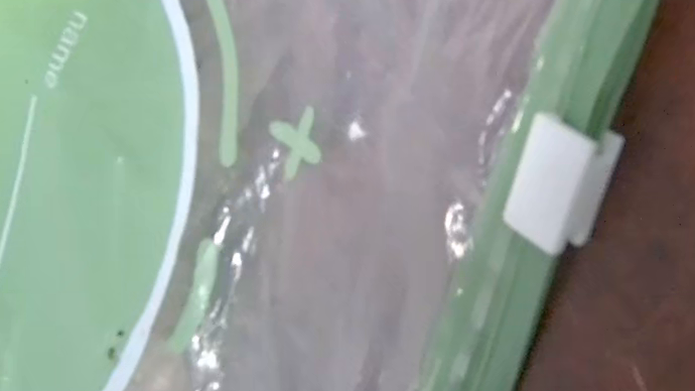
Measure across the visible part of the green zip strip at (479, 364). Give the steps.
Physical size ≈ 1.2 cm
Opposite edges: (430, 346), (518, 378)
Size in the image = √((518 - 430)² + (378 - 346)²) = 94 px
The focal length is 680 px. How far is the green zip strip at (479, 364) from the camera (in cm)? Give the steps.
Distance = focal length · physical size / size in the image = 680 · 1.2 / 94 = 8.7 cm
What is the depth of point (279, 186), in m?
0.11
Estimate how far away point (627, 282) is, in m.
0.08
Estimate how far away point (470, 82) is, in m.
0.09
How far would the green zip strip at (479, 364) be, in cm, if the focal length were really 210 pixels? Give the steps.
Distance = focal length · physical size / size in the image = 210 · 1.2 / 94 = 2.7 cm
